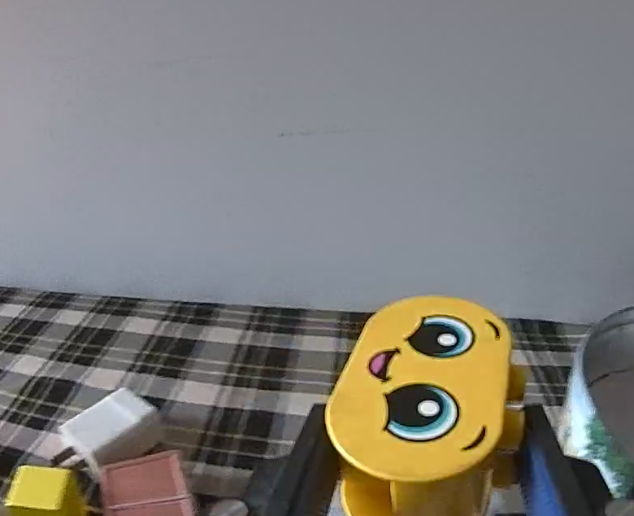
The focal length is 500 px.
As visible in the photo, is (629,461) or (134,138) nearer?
(629,461)

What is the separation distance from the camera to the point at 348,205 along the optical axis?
37.3 centimetres

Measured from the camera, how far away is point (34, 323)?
1.186ft

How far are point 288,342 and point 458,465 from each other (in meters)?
0.274

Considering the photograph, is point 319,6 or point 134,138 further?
point 134,138

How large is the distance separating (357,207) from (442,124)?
0.288 ft

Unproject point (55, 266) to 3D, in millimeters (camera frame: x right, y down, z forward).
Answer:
(-241, 4, 412)

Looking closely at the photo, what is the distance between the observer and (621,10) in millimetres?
293

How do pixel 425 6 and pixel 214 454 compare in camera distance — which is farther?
pixel 425 6

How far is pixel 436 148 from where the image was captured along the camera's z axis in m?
0.351

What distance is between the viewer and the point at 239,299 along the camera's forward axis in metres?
0.405

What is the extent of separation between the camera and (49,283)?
41.8 centimetres

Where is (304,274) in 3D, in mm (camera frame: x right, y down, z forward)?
(-10, 13, 394)

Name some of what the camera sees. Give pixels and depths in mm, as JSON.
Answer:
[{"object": "yellow cube", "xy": [47, 502], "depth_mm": 172}, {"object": "white box", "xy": [112, 429], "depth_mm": 230}, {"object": "pink box", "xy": [149, 494], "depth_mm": 197}]

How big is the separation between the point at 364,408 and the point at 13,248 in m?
0.435

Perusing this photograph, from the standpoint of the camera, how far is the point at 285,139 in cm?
36.0

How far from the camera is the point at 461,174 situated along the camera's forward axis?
0.356 meters

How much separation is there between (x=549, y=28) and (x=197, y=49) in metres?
0.258
